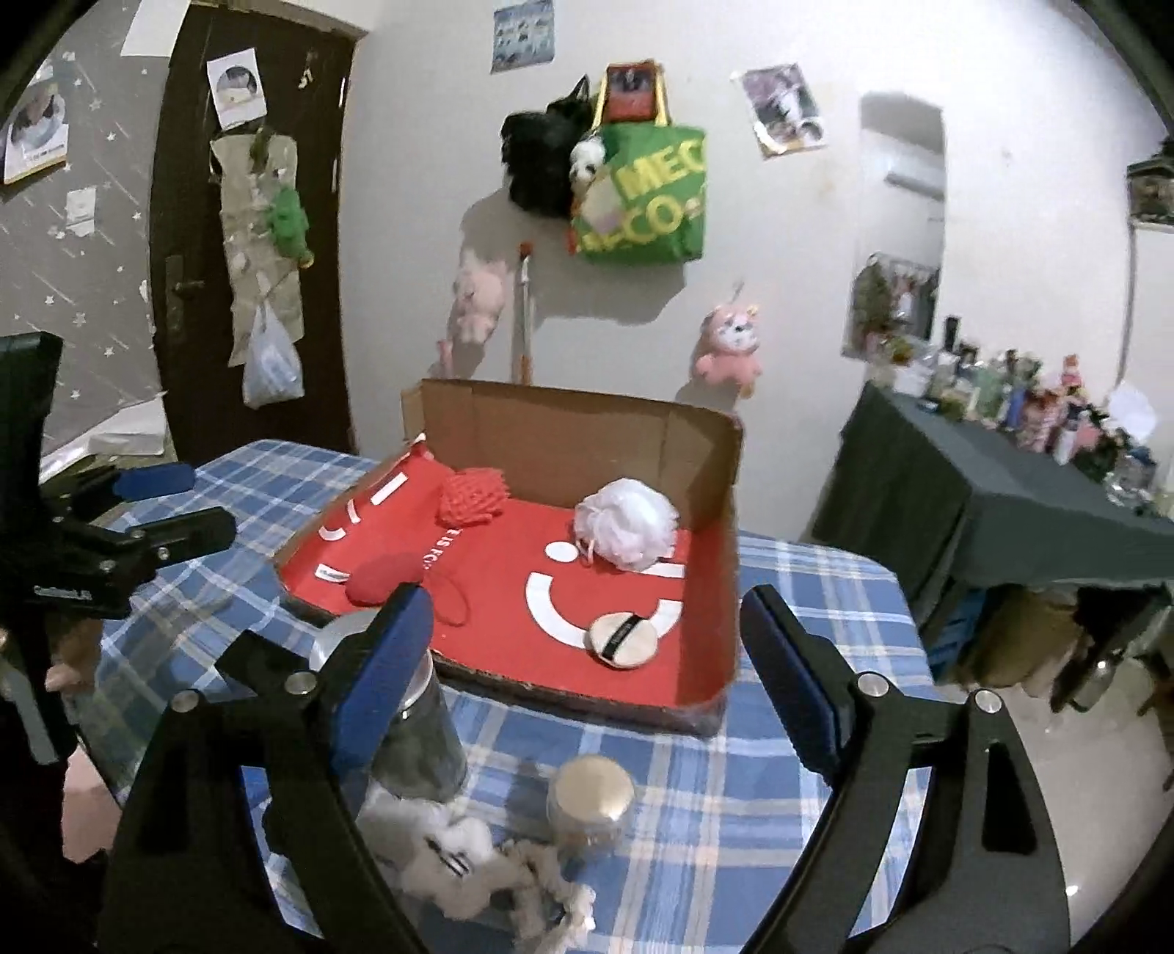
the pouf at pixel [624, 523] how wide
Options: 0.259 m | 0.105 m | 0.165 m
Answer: 0.105 m
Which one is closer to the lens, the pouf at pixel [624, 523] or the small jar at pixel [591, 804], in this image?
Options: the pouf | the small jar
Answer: the small jar
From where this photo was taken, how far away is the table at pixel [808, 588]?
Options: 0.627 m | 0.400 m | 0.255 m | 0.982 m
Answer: 0.400 m
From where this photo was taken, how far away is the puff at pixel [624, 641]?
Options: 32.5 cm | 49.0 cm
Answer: 32.5 cm
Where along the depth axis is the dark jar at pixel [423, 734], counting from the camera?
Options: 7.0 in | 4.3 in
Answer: 7.0 in
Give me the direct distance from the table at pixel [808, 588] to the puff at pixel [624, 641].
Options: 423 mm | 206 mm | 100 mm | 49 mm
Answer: 206 mm
